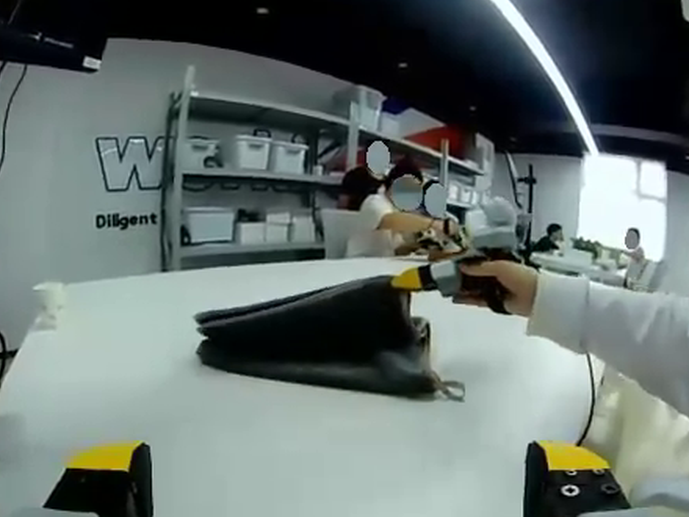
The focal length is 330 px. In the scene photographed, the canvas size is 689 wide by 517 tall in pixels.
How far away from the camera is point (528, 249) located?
2.180 meters

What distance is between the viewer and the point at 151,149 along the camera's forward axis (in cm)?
232.6

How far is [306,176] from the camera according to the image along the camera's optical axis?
104.17 inches

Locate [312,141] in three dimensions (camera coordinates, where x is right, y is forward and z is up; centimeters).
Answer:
(-33.1, 337.8, 125.1)

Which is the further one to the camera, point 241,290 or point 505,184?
point 505,184

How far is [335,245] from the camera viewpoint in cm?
216.2

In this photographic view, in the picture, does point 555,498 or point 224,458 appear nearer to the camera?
point 555,498

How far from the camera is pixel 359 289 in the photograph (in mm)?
449

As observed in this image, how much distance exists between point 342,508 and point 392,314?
28.0cm

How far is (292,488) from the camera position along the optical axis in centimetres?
21.7

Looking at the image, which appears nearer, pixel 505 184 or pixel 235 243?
pixel 235 243

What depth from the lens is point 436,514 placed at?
0.190m

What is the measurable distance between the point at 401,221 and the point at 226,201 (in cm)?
174.2

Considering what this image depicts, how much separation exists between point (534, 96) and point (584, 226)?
2564 mm

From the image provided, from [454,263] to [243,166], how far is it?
2153 mm

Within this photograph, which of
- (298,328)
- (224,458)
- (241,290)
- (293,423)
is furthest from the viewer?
(241,290)

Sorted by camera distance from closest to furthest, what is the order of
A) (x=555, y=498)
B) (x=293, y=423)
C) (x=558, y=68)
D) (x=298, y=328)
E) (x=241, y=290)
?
(x=555, y=498)
(x=293, y=423)
(x=298, y=328)
(x=241, y=290)
(x=558, y=68)

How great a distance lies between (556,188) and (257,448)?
21.428ft

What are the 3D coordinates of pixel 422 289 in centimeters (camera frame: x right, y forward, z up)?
(10.6, 44.5, -4.0)

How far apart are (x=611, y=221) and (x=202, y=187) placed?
602.9 cm

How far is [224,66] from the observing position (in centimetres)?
262.4

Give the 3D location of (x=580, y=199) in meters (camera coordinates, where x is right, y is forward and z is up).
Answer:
(4.210, 4.799, 1.201)

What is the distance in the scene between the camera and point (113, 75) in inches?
76.52
